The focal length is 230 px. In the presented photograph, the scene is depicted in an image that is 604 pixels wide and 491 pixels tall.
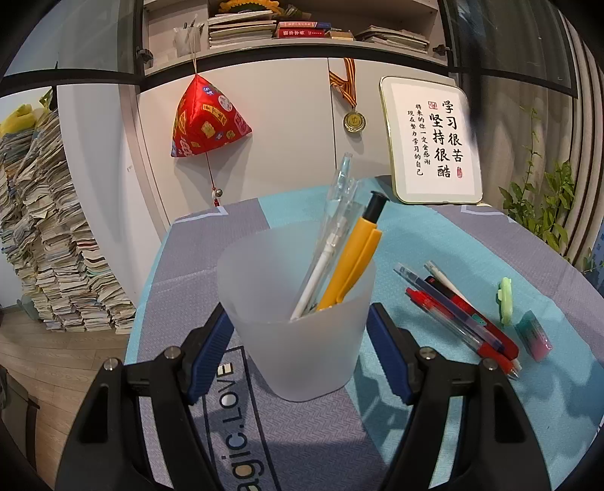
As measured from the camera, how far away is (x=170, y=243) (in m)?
0.32

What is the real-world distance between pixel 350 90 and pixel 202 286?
59.9cm

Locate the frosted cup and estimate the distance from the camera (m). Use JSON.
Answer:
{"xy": [295, 332], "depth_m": 0.080}

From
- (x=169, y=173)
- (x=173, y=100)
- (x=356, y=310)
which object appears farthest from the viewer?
(x=169, y=173)

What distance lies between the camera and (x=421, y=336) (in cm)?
16.0

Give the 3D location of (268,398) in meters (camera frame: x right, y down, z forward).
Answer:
(-0.024, 0.103, 0.132)

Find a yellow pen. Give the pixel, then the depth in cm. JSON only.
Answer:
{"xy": [355, 261], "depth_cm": 9.9}

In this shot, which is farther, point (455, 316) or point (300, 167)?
point (300, 167)

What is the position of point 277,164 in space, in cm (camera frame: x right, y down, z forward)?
(-7.2, -22.4, 60.0)

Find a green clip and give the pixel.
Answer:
[506,300]

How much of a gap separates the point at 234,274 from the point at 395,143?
1.131 feet

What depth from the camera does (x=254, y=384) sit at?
141mm

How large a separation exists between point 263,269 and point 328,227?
0.04 metres

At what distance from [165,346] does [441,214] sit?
39.8 cm

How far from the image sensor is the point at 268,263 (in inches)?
5.01

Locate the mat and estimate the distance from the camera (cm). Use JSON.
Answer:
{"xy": [415, 234], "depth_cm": 28.0}

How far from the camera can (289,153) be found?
59.2cm

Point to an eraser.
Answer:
[534, 334]

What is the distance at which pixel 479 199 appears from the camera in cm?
33.7

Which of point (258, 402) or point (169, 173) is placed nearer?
point (258, 402)

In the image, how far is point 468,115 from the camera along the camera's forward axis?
0.31 metres

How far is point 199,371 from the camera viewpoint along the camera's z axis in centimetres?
6.7
